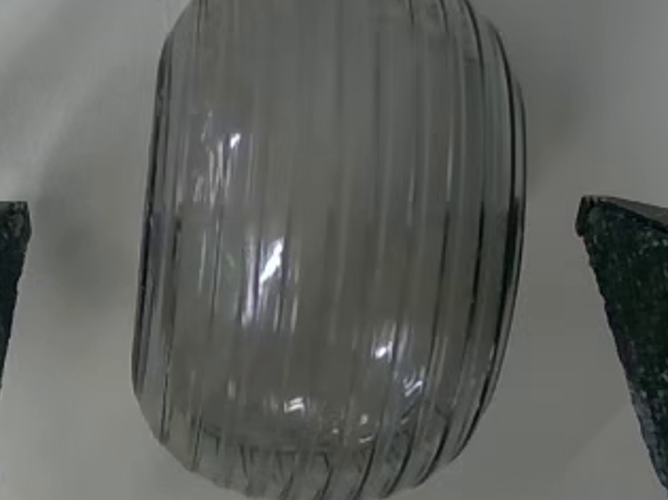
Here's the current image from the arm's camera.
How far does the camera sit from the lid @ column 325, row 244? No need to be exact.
84 mm
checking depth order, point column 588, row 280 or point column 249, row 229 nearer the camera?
point column 249, row 229
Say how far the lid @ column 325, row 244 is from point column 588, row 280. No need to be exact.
47 mm
